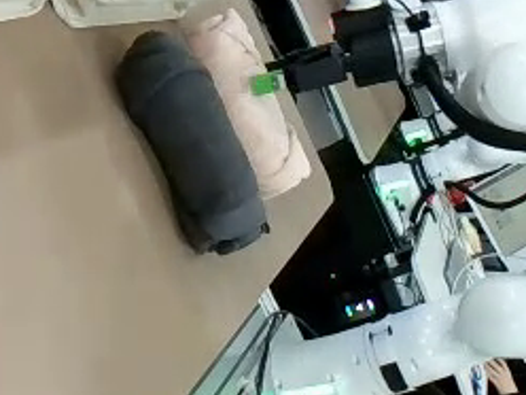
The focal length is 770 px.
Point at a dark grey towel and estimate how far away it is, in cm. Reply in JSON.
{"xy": [168, 94], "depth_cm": 65.7}
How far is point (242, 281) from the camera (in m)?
0.777
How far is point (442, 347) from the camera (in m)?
1.022
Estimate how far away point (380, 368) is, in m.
1.041
